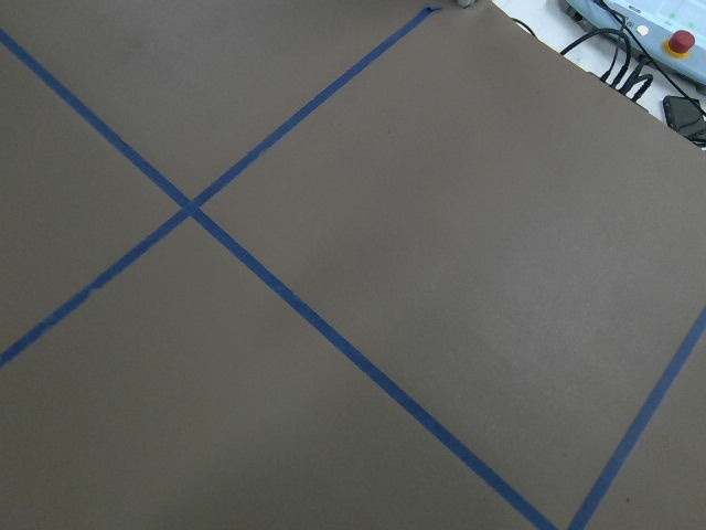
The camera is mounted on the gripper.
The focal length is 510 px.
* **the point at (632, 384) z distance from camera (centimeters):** 41.5
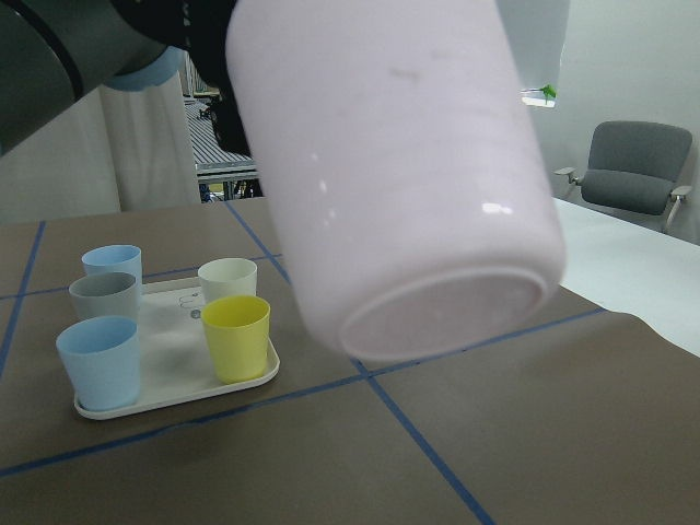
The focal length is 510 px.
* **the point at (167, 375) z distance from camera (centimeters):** 59.3
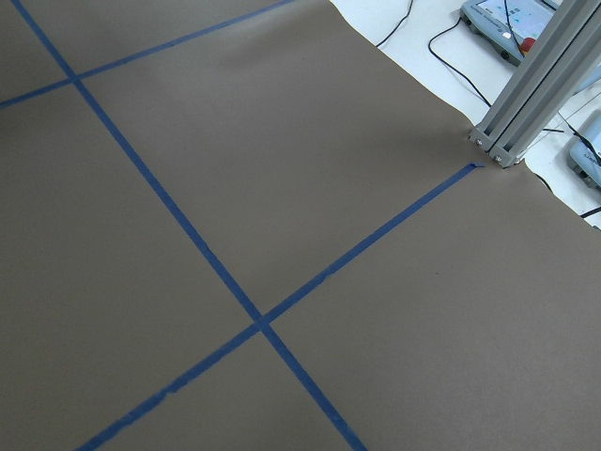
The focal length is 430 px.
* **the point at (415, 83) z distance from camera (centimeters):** 63.1
